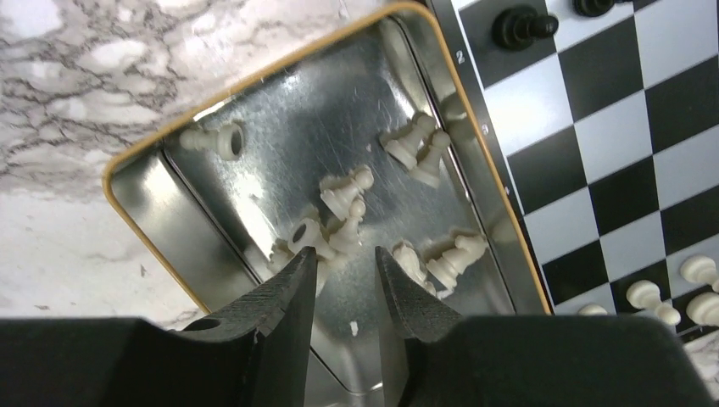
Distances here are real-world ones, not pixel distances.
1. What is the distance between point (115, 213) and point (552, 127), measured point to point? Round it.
distance from point (115, 213) to point (552, 127) is roughly 0.20 m
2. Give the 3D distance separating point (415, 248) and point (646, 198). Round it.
Point (415, 248) and point (646, 198) sit about 0.11 m from each other.
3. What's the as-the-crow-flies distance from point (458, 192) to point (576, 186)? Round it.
Point (458, 192) and point (576, 186) sit about 0.05 m from each other.
